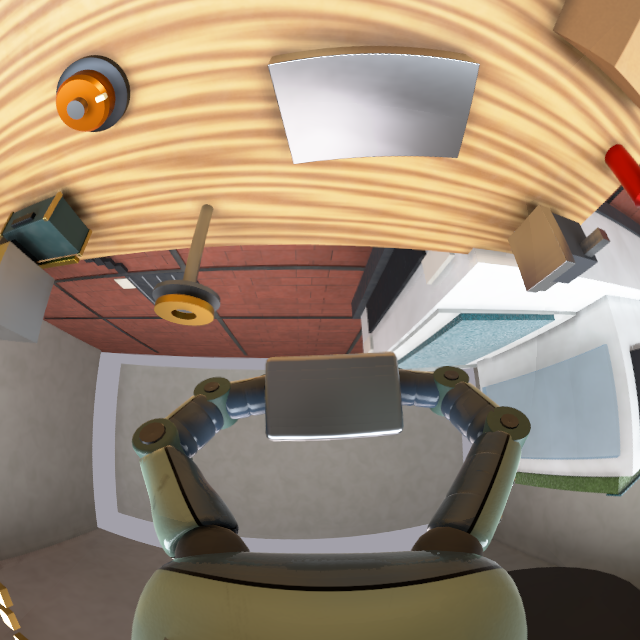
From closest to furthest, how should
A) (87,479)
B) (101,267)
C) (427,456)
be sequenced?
(101,267), (87,479), (427,456)

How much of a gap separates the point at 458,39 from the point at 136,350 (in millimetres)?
6533

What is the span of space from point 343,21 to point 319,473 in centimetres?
705.2

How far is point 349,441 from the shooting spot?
6296 mm

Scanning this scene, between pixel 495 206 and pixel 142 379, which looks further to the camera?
pixel 142 379

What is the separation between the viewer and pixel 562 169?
380 mm

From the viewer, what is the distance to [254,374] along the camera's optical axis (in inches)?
265.99

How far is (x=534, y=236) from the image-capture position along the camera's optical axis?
46.8cm

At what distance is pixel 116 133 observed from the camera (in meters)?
0.318

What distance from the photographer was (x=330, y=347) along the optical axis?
496.7cm

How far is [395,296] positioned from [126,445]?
313.06 inches

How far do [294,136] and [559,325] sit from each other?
5.484ft

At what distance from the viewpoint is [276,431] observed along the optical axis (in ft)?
0.208

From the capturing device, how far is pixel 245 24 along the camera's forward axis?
202 mm

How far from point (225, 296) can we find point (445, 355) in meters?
2.333

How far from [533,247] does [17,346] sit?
19.659 feet

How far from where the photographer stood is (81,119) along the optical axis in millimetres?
236

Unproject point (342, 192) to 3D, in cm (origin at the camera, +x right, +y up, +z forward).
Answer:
(4.6, 26.2, 52.8)

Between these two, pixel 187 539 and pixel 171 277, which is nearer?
pixel 187 539

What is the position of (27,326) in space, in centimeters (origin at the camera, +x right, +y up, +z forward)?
(-66.9, -1.5, 37.9)

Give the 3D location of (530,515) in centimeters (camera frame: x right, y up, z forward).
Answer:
(371.5, -345.0, 299.9)

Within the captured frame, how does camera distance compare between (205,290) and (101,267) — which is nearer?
(205,290)

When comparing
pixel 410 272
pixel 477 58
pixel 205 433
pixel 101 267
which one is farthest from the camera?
pixel 101 267
